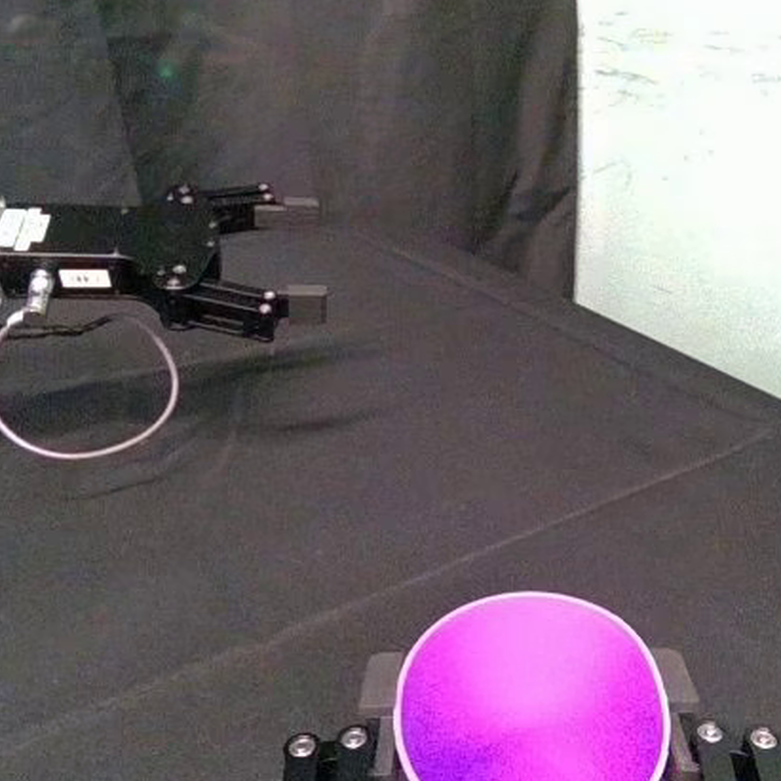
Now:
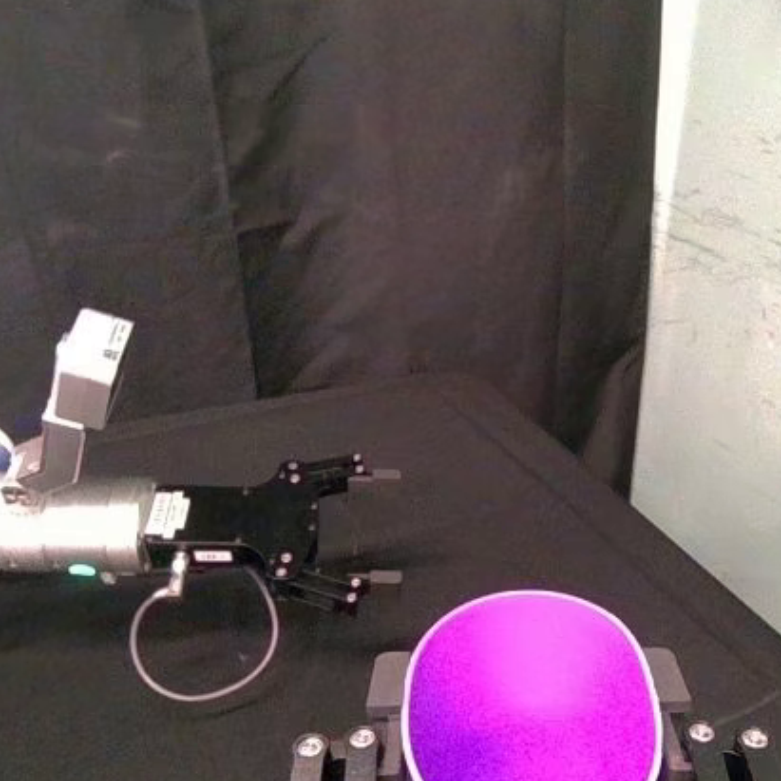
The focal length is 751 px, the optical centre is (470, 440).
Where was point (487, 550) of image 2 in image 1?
[425, 345]
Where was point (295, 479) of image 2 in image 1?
[187, 201]
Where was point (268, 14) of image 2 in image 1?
out of view
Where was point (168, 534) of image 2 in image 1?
[21, 246]
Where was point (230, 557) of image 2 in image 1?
[108, 280]
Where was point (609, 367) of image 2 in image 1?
[536, 221]
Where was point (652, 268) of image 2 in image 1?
[578, 111]
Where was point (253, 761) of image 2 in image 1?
[156, 529]
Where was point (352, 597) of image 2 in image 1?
[265, 309]
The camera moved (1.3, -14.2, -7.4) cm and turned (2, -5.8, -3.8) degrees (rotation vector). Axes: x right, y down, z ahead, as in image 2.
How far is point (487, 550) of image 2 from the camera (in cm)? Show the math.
Match in image 1: (425, 345)
Lens distortion: small
Without the rotation = (425, 345) rotated by (-2, 5.8, 3.8) degrees = (507, 371)
Parallax in y = 371 - 550 = -179 px
Pixels from centre = 371 - 440 = -69 px
Depth = (focal length * move down - pixels from centre * move ahead) / parallax = (751 * (-14.2) - (-69) * (-7.4)) / (-179) = (-10664.2 - 510.6) / (-179) = -11174.8 / (-179) = 62.4 cm
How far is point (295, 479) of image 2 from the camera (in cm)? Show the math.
Match in image 1: (187, 201)
Lens distortion: small
Without the rotation = (187, 201) rotated by (-2, 5.8, 3.8) degrees = (288, 221)
Parallax in y = 221 - 479 = -258 px
Pixels from centre = 221 - 440 = -219 px
Depth = (focal length * move down - pixels from centre * move ahead) / parallax = (751 * (-14.2) - (-219) * (-7.4)) / (-258) = (-10664.2 - 1620.6) / (-258) = -12284.8 / (-258) = 47.6 cm
